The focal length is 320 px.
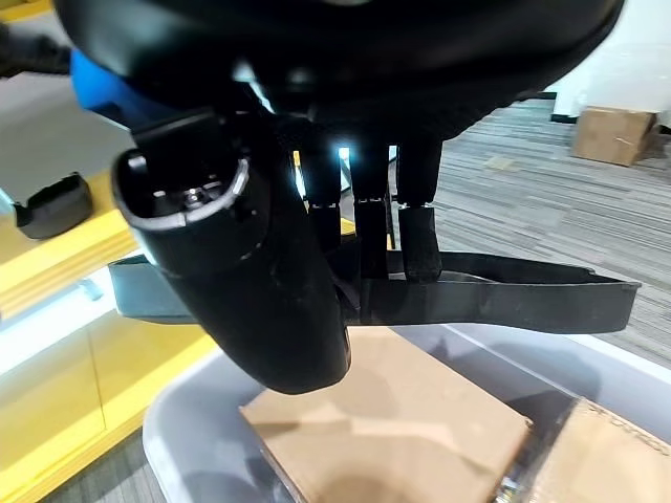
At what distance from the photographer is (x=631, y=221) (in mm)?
1034

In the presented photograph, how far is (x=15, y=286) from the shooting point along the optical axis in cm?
50.3

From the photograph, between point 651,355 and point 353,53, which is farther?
point 651,355

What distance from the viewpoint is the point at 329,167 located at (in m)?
0.117

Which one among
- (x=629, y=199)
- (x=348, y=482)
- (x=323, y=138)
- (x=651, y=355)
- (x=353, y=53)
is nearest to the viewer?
(x=353, y=53)

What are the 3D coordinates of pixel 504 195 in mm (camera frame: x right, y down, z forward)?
(708, -269, 1308)

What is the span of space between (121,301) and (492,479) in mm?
387

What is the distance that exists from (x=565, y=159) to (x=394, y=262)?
1.656m

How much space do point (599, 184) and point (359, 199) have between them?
150.5 cm

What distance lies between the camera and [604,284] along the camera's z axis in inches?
4.91

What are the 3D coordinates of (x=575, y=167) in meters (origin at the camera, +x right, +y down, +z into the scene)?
(1.020, -0.394, 1.331)

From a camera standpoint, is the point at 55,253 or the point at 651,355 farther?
the point at 651,355

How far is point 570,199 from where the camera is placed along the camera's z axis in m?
1.188

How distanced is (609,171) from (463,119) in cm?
162.9

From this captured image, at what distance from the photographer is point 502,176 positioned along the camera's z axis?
1.415m

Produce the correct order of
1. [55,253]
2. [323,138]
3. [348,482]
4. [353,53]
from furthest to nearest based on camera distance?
[55,253] > [348,482] > [323,138] > [353,53]

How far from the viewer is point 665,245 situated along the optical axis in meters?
0.930

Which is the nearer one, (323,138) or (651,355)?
(323,138)

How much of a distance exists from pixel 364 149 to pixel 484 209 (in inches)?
52.18

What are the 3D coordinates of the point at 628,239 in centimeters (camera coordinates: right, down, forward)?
(92.8, -6.5, 98.5)

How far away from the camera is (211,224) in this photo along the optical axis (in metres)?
0.052

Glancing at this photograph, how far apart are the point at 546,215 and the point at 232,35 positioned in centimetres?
138.1

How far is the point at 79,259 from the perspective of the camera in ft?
1.775
